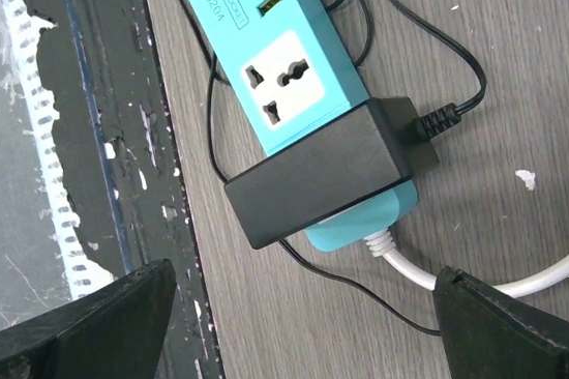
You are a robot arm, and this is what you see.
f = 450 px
Q1. How far forward must the end effector still travel before its fingertips draw level with the teal socket strip at pixel column 292, row 59?
A. 16.3 cm
B. 10.0 cm
C. 6.1 cm
D. 3.7 cm
A1. B

Q2. How far do the fingertips need to slide left or right to match up with the teal socket strip at pixel column 292, row 59?
A2. Left by 0.5 cm.

